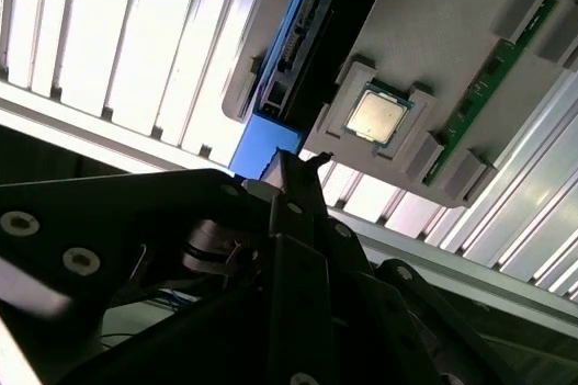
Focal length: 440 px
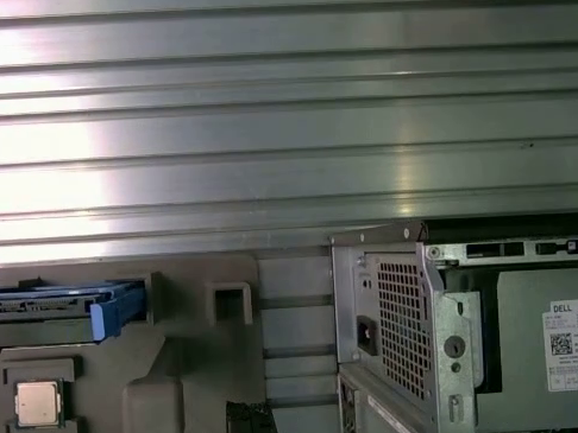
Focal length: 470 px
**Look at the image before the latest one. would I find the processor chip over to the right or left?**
right

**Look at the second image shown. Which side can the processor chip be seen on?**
left

